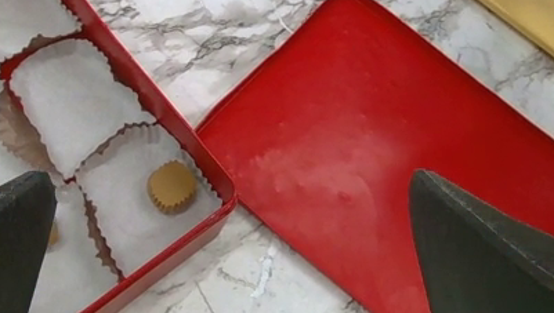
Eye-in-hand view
Q1. I'd like to know which is nearer the camera: the surface at 464,239 or the surface at 84,181. Return JSON.
A1. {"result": "surface at 464,239"}

Q2. Tell me the distance from the viewpoint to the surface at 475,124. (Unit: mm) Roughly is fine. Return JSON.
A2. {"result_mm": 462}

Q3. In this picture, how far from the camera is the surface at 214,290? (Unit: mm) Roughly is fine. Return JSON.
A3. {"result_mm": 374}

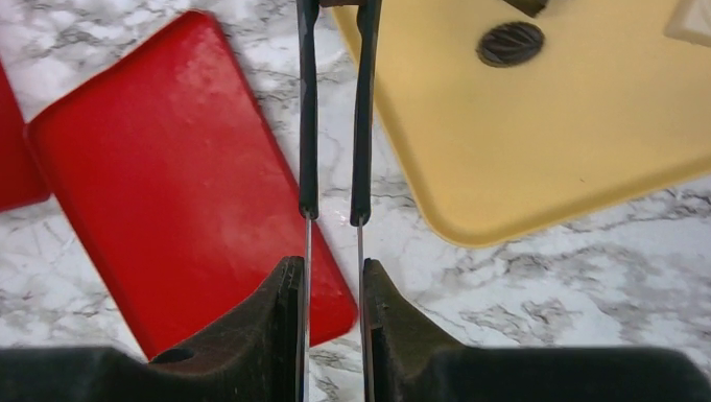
Q4. I'd like to know which is nearer the camera: the surface at 17,300 or the surface at 344,257. Return JSON.
A4. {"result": "surface at 344,257"}

Q5. Tell me the distance from the viewpoint to the surface at 566,333. (Unit: mm) Roughly is fine. Return JSON.
A5. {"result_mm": 296}

Q6. In this picture, how far from the camera is the surface at 84,245? (Unit: mm) Roughly is fine. Return JSON.
A6. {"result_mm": 375}

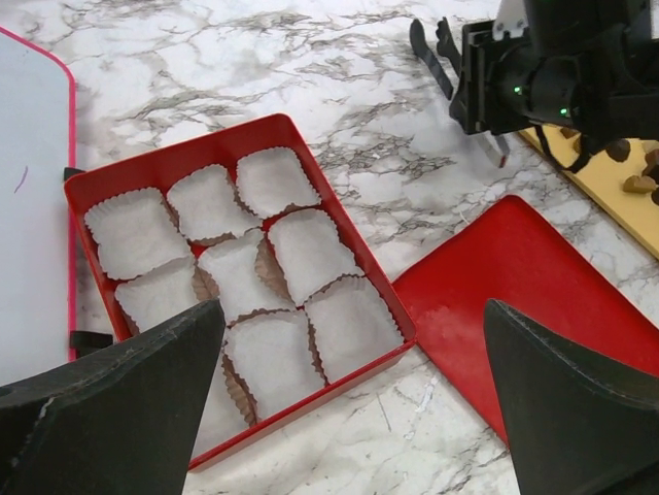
Q7. I'd like to know which is nearer the camera: the surface at 154,180 or the surface at 442,70. Return JSON.
A7. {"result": "surface at 154,180"}

Q8. Tell me the distance from the viewpoint to the surface at 124,375. (Unit: mm) Roughly is fine. Return JSON.
A8. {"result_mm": 92}

Q9. In this picture, how far from the camera is the surface at 172,331? (Unit: mm) Roughly is fine. Return JSON.
A9. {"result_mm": 116}

